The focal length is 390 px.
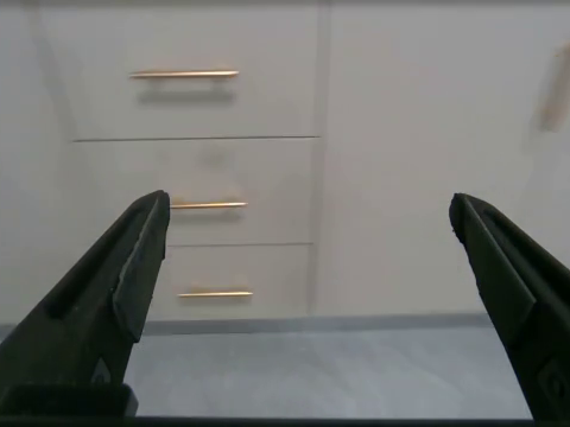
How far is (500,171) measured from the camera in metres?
0.77

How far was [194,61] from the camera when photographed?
0.61 metres

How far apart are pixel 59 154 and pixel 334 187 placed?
0.50 meters

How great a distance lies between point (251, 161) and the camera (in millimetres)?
715

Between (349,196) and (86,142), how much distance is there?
0.49m

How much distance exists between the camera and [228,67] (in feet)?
2.03

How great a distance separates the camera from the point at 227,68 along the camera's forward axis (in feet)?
2.03

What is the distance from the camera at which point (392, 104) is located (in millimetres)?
674

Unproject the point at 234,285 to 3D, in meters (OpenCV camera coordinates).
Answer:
(-0.116, 0.165, 0.890)

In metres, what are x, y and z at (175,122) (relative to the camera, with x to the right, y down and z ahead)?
(-0.188, -0.156, 0.663)

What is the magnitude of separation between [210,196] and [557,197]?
72.4 centimetres

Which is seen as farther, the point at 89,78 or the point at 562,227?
the point at 562,227

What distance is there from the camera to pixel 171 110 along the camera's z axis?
651 mm

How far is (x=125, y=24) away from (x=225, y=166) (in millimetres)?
274

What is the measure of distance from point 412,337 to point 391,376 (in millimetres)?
134

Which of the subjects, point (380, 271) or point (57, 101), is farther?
point (380, 271)

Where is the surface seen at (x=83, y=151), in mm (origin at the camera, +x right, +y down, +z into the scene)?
(-356, -110, 682)

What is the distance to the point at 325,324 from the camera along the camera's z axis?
101.2 cm

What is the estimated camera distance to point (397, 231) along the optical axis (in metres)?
0.83

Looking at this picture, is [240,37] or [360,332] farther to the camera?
[360,332]

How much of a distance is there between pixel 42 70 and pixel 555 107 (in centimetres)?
87.6
